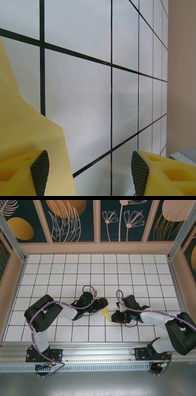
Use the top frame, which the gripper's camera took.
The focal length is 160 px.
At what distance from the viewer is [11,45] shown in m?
0.085

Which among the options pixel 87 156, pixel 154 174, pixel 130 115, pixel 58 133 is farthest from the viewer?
pixel 130 115

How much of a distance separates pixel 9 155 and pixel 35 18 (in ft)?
0.267

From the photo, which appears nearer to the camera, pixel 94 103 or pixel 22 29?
pixel 22 29

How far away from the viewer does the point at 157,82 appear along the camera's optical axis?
406 millimetres

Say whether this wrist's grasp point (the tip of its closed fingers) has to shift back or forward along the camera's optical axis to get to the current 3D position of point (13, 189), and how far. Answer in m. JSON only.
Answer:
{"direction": "back", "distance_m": 0.039}

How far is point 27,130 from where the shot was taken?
9.0 centimetres

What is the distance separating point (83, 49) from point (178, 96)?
505 mm

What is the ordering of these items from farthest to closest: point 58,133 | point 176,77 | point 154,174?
point 176,77
point 58,133
point 154,174

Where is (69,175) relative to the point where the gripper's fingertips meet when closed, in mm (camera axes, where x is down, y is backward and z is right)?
(27, -33, -18)

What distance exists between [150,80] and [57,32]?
10.48 inches

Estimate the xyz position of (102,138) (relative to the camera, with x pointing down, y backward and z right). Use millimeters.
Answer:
(44, -173, 5)

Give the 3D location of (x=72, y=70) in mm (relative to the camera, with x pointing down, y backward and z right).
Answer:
(-22, -129, -21)

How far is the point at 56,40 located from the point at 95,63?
2.12 inches

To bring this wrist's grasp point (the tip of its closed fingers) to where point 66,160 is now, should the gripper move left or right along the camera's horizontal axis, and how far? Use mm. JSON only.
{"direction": "left", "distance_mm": 20}

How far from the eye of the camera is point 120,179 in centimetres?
21.6

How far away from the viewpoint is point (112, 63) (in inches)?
7.47

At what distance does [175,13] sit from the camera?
55.1 centimetres

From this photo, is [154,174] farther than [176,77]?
No

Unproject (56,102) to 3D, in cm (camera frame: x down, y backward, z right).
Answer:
(0.3, -11.4, -3.0)

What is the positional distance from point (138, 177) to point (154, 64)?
0.332m

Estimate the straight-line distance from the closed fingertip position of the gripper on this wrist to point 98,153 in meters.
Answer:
0.076

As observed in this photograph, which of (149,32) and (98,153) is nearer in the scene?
(98,153)

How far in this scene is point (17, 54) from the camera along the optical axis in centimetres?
8.8

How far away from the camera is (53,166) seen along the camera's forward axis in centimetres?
11.1

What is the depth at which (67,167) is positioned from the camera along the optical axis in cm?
12.4

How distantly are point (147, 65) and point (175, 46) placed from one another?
0.989ft
